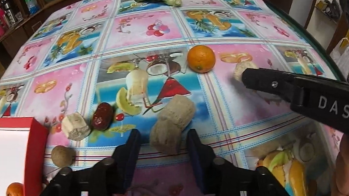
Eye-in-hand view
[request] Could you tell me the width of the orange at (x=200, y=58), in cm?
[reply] I'd estimate 3.2 cm.
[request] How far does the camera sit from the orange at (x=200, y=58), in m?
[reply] Roughly 0.150 m.
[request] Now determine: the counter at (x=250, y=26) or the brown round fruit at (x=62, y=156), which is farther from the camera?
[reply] The counter, it's more distant.
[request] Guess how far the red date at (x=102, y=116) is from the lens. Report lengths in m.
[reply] The red date at (x=102, y=116) sits about 0.128 m away.
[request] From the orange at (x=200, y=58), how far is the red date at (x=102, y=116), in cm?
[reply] Best guess: 11.3 cm.
